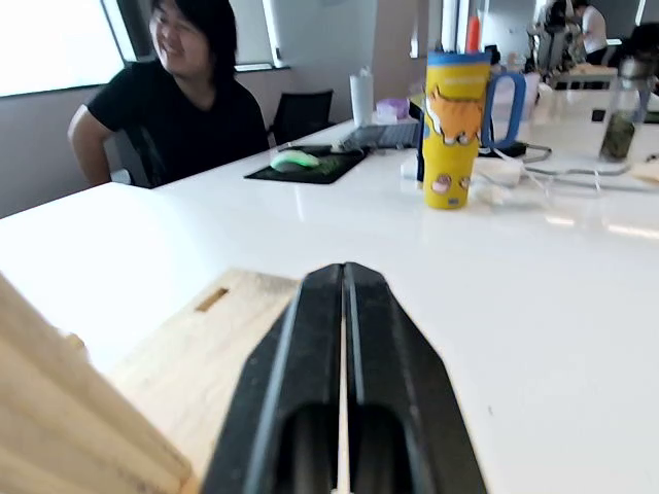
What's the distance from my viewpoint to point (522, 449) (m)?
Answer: That's 0.187 m.
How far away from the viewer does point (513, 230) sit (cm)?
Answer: About 42.2 cm.
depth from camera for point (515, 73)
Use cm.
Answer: About 41.1 cm from the camera.
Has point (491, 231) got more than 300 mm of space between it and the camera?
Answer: yep
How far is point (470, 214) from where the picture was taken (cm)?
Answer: Approximately 47.5 cm.
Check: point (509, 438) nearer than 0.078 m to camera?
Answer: nope
